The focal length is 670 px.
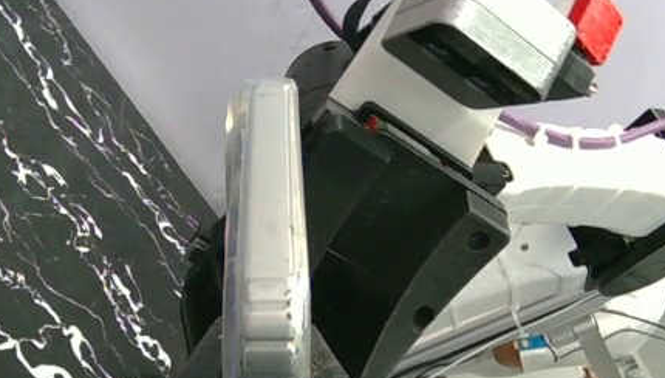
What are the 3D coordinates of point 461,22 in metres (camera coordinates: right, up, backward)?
(0.035, 0.046, -0.193)

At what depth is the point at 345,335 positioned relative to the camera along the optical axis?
238 mm

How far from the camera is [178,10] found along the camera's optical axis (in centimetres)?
74.4

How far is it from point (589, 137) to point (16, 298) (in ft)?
1.289

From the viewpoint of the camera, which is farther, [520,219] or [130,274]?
[130,274]

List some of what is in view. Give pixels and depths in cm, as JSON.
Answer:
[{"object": "case", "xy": [268, 257], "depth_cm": 8.9}]

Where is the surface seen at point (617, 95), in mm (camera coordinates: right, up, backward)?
(310, 100, -768)

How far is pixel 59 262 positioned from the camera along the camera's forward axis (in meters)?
0.496

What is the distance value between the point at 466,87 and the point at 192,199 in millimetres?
584

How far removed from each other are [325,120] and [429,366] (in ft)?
2.264

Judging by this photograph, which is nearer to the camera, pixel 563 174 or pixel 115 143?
pixel 563 174

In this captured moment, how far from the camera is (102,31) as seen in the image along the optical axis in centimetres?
73.9

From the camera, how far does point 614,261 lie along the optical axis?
1.691 feet

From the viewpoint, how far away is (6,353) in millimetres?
404

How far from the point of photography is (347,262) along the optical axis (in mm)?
249

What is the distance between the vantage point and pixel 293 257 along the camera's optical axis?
90mm

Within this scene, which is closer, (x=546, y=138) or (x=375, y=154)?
(x=375, y=154)

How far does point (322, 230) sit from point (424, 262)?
0.038m
